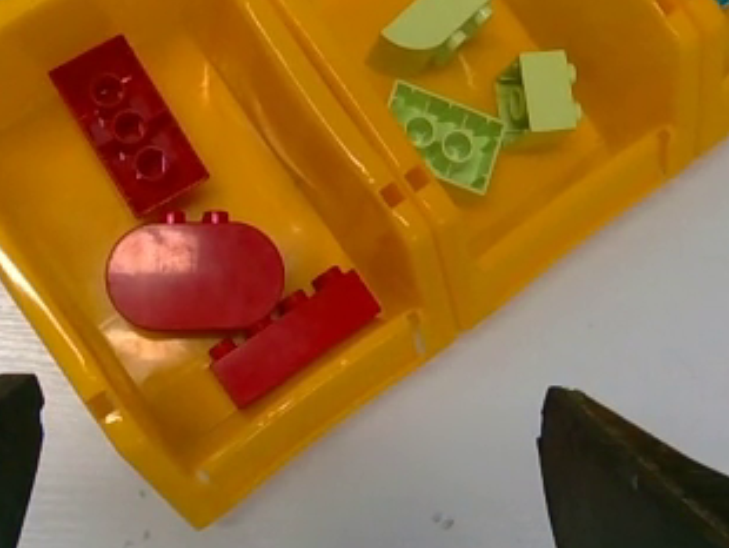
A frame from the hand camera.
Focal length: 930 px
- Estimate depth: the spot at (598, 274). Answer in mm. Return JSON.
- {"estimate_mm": 393}
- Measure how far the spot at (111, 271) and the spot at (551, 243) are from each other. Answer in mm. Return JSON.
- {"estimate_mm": 163}
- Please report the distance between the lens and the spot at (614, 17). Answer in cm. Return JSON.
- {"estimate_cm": 34.3}
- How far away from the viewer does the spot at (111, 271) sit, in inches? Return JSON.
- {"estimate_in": 12.6}
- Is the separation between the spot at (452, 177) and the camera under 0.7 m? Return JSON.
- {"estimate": true}
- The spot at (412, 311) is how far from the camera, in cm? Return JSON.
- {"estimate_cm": 32.8}
